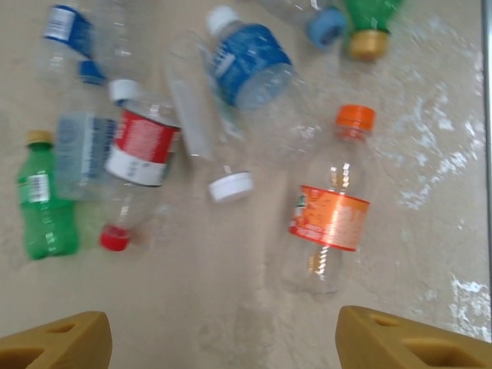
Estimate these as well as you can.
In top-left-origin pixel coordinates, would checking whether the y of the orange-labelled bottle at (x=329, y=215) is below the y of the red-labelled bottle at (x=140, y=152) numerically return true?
no
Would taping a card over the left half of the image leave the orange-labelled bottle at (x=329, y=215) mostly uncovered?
yes
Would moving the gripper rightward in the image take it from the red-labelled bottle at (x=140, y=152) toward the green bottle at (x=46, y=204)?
no
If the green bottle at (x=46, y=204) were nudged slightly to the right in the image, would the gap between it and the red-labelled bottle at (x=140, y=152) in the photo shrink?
yes
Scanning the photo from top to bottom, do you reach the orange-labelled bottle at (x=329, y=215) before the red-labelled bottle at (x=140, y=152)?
no
